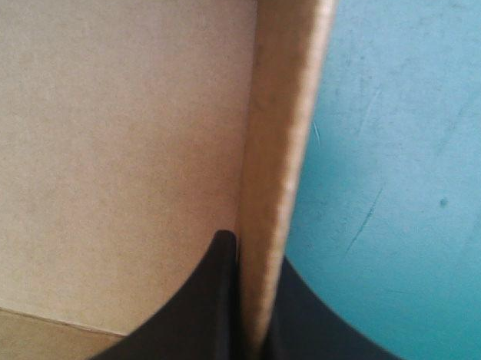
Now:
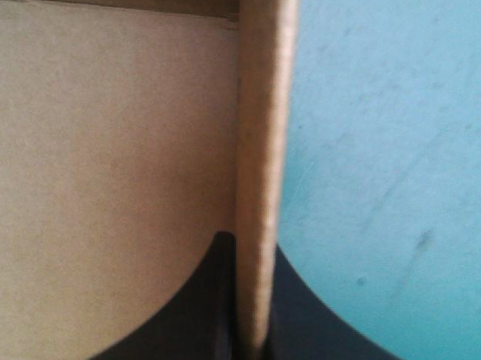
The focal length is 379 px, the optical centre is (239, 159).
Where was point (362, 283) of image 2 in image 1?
[444, 204]
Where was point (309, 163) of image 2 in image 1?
[376, 92]
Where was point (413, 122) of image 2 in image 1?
[479, 37]
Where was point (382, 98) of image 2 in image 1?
[443, 18]
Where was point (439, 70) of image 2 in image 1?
out of view
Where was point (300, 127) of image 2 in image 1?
[363, 58]
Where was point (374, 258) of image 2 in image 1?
[453, 179]
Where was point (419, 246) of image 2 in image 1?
out of view
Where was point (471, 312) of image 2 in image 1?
out of view
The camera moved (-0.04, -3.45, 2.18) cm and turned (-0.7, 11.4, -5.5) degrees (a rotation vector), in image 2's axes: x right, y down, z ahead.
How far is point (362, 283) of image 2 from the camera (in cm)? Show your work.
Match in image 1: (444, 204)
Lens distortion: small
Without the rotation = (444, 204) rotated by (0.7, -11.4, 5.5) degrees = (350, 210)
Disparity in y = 210 - 283 = -73 px
Pixels from centre = 210 - 159 = 51 px
Depth = (focal length * move down - pixels from centre * move ahead) / disparity = (379 * (-3.45) - 51 * 2.18) / (-73) = (-1307.55 - 111.18) / (-73) = -1418.73 / (-73) = 19.4 cm
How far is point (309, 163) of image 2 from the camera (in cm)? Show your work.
Match in image 1: (376, 92)
Lens distortion: small
Without the rotation = (376, 92) rotated by (0.7, -11.4, 5.5) degrees = (301, 100)
Disparity in y = 100 - 163 = -63 px
Pixels from centre = 100 - 159 = -59 px
Depth = (focal length * move down - pixels from centre * move ahead) / disparity = (379 * (-3.45) - (-59) * 2.18) / (-63) = (-1307.55 - (-128.62)) / (-63) = -1178.93 / (-63) = 18.7 cm
